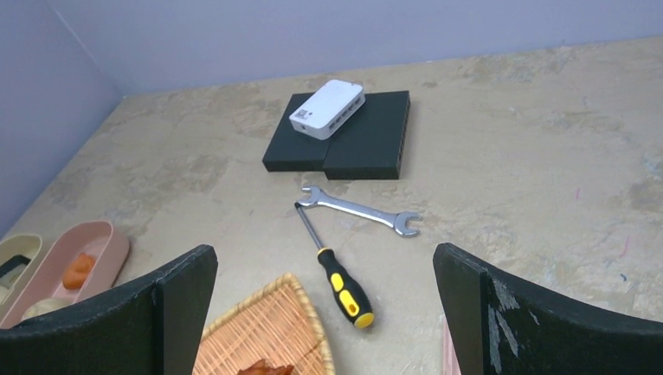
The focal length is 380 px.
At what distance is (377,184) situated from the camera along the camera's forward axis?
49.7cm

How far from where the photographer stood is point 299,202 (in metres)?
0.505

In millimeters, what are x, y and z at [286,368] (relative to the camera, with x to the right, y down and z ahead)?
(-43, 171, 350)

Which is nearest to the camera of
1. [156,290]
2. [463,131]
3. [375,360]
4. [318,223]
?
[156,290]

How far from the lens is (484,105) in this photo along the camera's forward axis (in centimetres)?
54.1

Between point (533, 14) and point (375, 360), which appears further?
point (533, 14)

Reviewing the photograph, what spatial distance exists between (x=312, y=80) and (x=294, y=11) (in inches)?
4.74

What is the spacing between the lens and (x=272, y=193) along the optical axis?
0.537 m

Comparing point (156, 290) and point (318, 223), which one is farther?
point (318, 223)

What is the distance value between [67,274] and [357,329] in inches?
16.10

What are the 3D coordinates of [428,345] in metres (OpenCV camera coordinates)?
(0.091, 0.148, 0.347)

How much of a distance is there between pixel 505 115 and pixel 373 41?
264 mm

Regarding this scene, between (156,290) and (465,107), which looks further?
(465,107)

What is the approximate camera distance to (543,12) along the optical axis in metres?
0.558

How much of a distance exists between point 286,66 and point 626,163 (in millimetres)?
561

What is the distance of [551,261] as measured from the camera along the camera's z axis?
369 mm

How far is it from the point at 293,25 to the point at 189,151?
0.944ft

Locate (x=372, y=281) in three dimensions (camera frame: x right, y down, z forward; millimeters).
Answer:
(44, 102, 406)

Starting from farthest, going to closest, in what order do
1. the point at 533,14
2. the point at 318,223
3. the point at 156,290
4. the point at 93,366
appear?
the point at 533,14, the point at 318,223, the point at 156,290, the point at 93,366

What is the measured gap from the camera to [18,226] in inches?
25.68

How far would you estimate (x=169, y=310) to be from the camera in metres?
0.103

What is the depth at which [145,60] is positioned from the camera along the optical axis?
2.634 ft

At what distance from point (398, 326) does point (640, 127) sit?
1.231 feet
